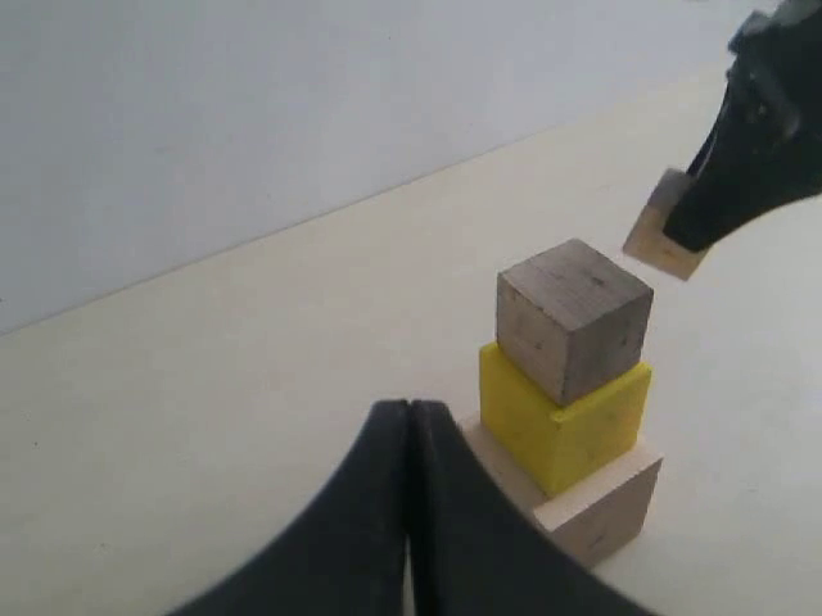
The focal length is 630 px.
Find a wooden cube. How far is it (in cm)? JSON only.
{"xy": [572, 311], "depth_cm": 27.4}
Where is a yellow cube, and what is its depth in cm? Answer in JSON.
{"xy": [560, 443], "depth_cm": 30.1}
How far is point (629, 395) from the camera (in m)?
0.31
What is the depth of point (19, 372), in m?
0.55
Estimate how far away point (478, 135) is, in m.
0.77
